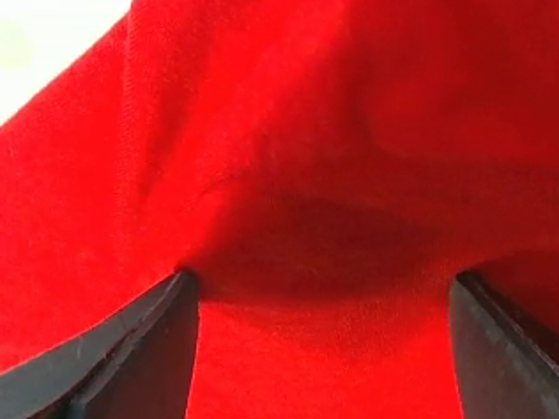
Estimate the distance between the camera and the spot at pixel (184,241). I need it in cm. Roughly 14.3 centimeters.
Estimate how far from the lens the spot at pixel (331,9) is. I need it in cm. It's about 10.7 centimeters away.
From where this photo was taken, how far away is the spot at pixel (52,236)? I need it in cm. Looks like 15.8 centimeters.
